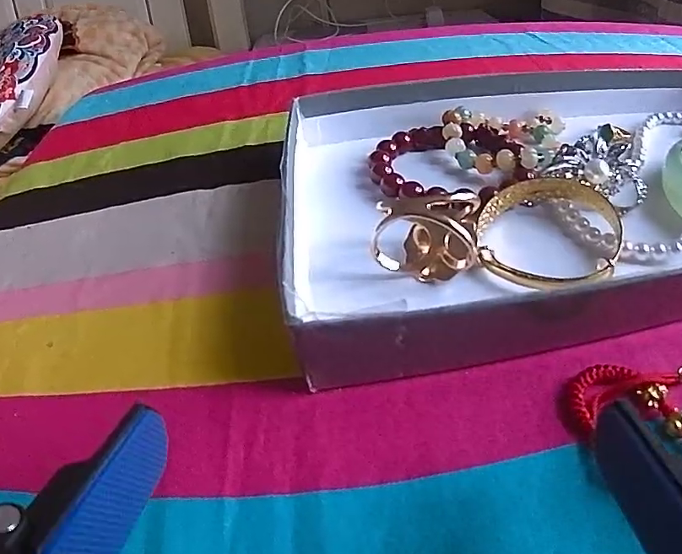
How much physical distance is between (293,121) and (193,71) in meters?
0.246

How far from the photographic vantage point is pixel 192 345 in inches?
7.54

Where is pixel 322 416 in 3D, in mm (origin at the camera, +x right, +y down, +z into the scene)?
(-6, 45, 162)

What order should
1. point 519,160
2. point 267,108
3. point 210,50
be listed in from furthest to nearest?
point 210,50
point 267,108
point 519,160

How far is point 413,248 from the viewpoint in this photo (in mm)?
203

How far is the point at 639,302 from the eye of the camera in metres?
0.154

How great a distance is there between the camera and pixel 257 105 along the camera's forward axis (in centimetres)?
35.5

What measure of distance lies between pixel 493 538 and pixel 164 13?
1131 mm

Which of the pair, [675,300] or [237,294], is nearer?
[675,300]

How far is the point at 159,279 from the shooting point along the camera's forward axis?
0.736 feet

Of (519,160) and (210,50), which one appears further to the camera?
(210,50)

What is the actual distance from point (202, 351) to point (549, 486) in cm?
12.8

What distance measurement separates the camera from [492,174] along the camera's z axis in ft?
0.801

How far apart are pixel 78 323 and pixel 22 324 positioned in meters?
0.035

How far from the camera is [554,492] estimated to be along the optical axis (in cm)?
13.0

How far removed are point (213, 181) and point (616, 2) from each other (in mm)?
797

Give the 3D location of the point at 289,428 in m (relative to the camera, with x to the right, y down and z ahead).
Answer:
(-0.017, 0.048, 0.160)

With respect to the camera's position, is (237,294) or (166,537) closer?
(166,537)

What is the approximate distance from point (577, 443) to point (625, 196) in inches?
5.40

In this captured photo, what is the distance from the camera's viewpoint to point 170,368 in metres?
0.185

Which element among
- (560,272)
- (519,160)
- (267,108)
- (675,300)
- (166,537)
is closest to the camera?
(166,537)

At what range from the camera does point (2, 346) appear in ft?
0.671

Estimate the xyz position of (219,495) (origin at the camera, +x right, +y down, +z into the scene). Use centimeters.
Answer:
(-3.8, 6.6, 14.5)
